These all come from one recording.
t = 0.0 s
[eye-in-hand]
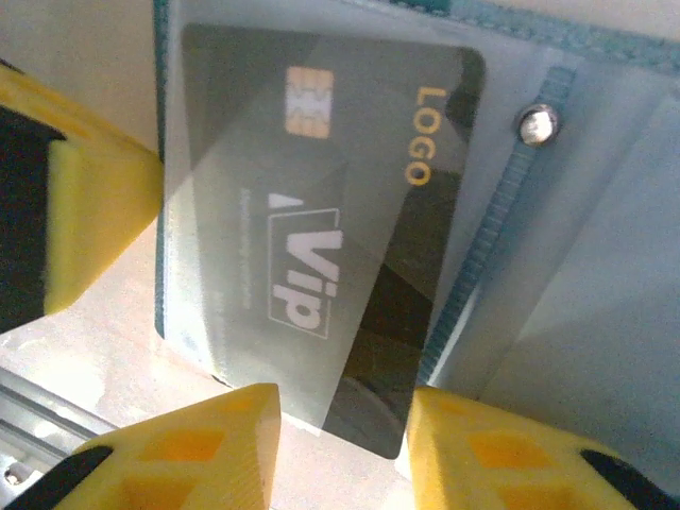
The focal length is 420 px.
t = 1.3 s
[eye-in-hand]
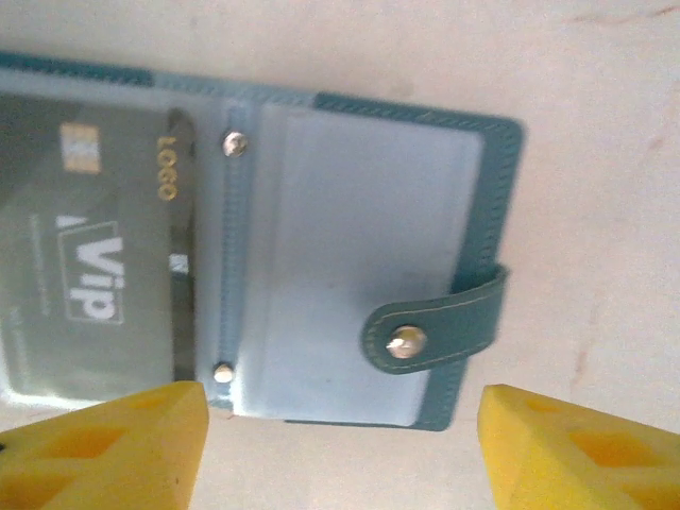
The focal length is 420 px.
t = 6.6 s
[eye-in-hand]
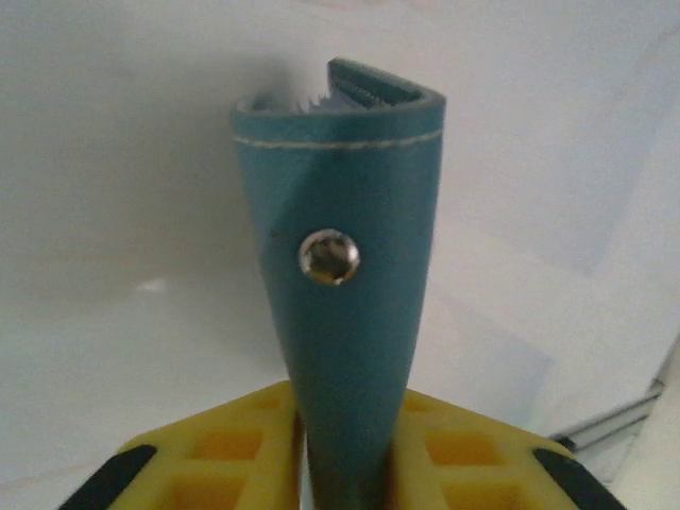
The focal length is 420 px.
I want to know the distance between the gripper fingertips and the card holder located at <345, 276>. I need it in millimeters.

52 mm

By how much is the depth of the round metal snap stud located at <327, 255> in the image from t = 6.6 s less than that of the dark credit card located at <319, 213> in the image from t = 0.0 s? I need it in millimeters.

29 mm

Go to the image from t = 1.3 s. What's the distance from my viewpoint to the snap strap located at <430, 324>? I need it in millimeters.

123 mm

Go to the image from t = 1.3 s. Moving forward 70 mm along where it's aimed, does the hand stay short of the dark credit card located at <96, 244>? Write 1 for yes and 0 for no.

0

